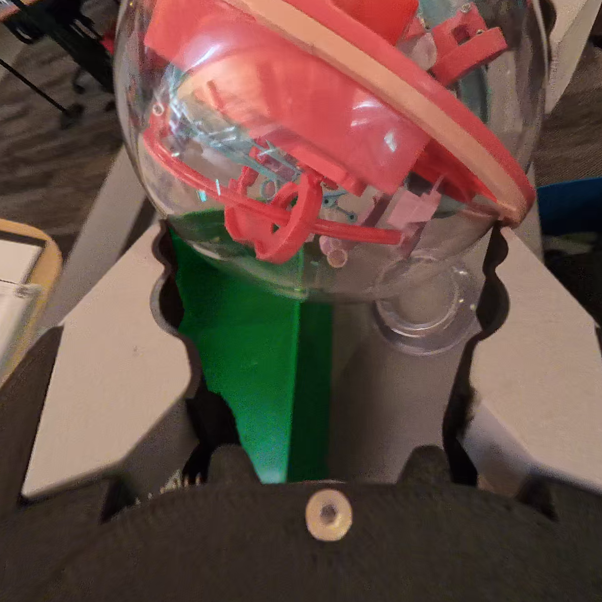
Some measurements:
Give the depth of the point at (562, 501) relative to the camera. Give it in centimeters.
5.5 centimeters, roughly.
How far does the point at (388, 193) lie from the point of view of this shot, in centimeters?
9.0 centimeters.
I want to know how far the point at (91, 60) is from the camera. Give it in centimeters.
Maybe 221.7 centimeters.
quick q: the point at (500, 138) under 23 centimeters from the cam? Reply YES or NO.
YES
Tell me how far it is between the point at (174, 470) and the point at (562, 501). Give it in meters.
About 0.064 meters.
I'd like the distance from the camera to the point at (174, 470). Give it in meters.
Roughly 0.076 meters from the viewpoint.
